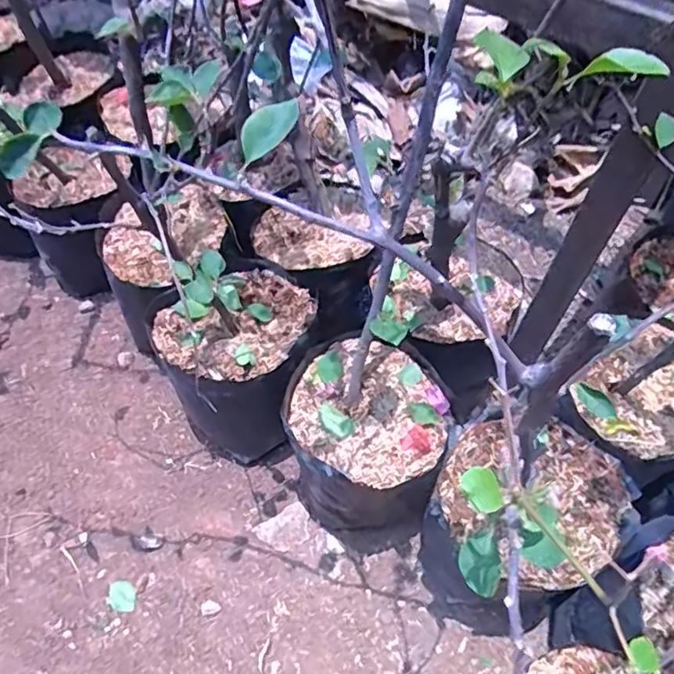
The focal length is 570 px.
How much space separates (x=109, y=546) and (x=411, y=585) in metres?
0.325

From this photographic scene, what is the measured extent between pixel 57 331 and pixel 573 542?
66.9 centimetres

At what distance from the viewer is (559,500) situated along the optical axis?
47.9cm

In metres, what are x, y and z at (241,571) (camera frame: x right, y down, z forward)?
(-0.101, 0.249, 0.605)

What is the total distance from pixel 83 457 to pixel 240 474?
18.5 cm

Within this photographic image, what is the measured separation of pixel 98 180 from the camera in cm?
69.6

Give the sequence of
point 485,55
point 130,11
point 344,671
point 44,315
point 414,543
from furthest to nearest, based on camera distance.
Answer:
point 485,55
point 44,315
point 414,543
point 344,671
point 130,11

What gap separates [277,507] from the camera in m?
0.644

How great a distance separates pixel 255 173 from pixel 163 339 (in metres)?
0.272

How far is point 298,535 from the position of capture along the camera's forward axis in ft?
2.046

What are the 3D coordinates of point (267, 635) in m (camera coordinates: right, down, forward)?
(-0.070, 0.301, 0.577)

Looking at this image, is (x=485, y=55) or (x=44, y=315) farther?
(x=485, y=55)

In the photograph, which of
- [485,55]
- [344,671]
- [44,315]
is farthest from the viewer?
[485,55]

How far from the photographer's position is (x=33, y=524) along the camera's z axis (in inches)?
24.50

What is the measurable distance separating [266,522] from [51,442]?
0.276m

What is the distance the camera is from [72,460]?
26.14 inches

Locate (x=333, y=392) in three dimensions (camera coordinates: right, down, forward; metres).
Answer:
(-0.003, 0.053, 0.553)

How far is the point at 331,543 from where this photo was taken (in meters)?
0.618

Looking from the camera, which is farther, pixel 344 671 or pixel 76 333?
pixel 76 333

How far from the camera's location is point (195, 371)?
1.828 feet

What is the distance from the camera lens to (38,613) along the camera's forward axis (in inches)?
22.45

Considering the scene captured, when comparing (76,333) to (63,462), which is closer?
(63,462)

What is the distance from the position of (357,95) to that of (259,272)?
0.595 metres
